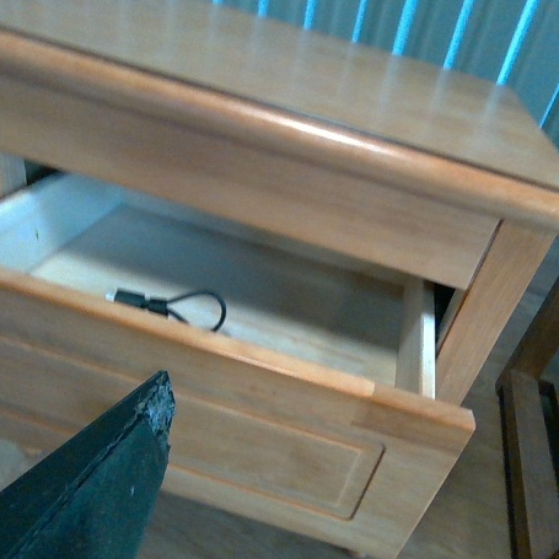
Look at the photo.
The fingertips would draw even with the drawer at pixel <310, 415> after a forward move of 116 millimeters.
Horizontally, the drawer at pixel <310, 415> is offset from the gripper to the left.
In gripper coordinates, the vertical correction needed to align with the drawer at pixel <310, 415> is 130 millimeters down.
